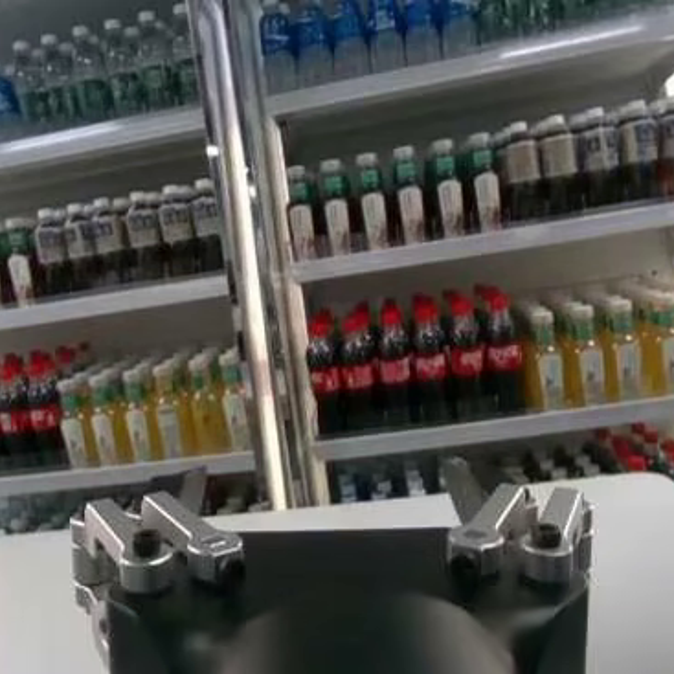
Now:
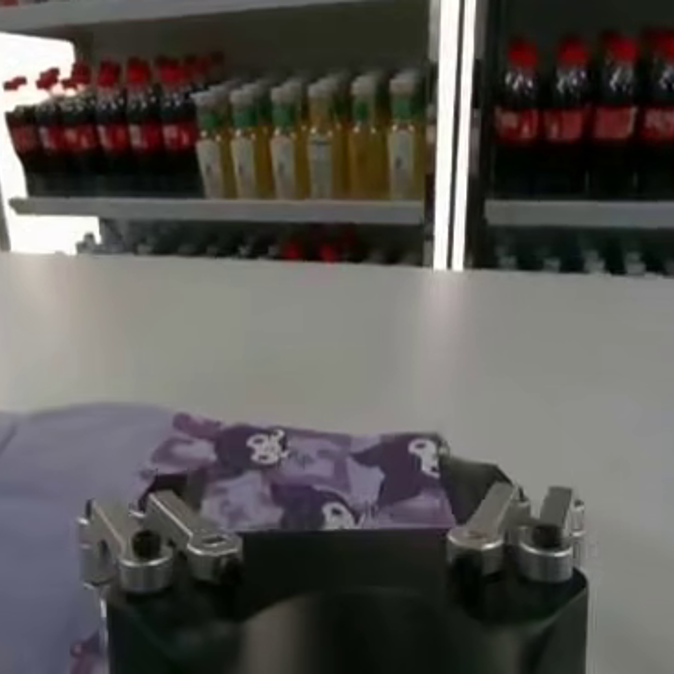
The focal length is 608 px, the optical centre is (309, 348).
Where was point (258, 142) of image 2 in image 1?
[114, 416]
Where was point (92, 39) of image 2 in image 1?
out of view
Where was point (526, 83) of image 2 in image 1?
[322, 348]
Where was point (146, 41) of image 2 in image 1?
[21, 340]
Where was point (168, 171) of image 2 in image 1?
[37, 449]
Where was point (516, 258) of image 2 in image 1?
[355, 485]
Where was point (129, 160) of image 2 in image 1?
[1, 443]
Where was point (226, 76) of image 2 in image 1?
[92, 361]
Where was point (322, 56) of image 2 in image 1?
[173, 337]
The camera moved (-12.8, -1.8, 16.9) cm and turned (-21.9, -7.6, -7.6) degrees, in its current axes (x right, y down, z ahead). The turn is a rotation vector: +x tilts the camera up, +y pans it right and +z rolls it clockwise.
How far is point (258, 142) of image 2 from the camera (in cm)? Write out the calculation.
Match in image 1: (114, 416)
Lens distortion: small
Without the rotation = (114, 416) rotated by (21.9, 7.6, 7.6) degrees = (203, 159)
Parallax in x = 203 - 258 = -55 px
Pixels from centre = 203 - 309 = -106 px
Depth = (focal length * move right - pixels from centre * move ahead) / parallax = (608 * (-12.8) - (-106) * 16.9) / (-55) = (-7782.4 - (-1791.4)) / (-55) = -5991 / (-55) = 108.9 cm
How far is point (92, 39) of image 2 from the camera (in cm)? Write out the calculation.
Match in image 1: out of view, so can't triangulate
Depth ≈ 144.4 cm
